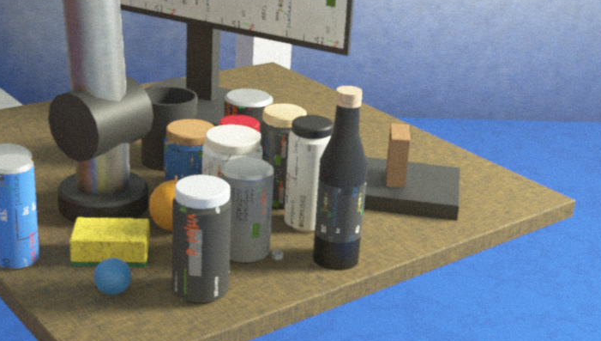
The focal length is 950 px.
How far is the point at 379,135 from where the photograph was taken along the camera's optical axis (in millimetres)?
1638

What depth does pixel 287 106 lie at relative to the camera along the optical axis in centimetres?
133.7

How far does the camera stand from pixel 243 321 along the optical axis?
3.559 ft

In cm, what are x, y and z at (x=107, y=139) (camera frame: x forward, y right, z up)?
(122.7, -24.9, 4.0)

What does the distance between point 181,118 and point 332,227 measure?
357mm

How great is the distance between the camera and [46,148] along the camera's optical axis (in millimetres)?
1504

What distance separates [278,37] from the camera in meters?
1.59

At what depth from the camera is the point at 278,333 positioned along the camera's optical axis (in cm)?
248.3

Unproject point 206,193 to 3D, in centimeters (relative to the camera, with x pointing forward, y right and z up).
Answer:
(106.3, -10.6, -2.6)

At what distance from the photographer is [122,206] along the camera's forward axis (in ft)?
4.16

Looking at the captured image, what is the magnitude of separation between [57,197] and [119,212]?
96 millimetres

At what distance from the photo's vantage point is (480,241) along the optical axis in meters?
1.32

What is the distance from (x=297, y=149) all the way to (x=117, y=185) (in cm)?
25.1

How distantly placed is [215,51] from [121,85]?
1.525ft

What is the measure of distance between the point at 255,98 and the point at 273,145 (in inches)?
6.38

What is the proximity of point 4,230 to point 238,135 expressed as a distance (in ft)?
1.07

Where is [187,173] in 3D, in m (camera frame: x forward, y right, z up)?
(1.334, -0.159, -0.005)

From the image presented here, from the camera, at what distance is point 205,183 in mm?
1088
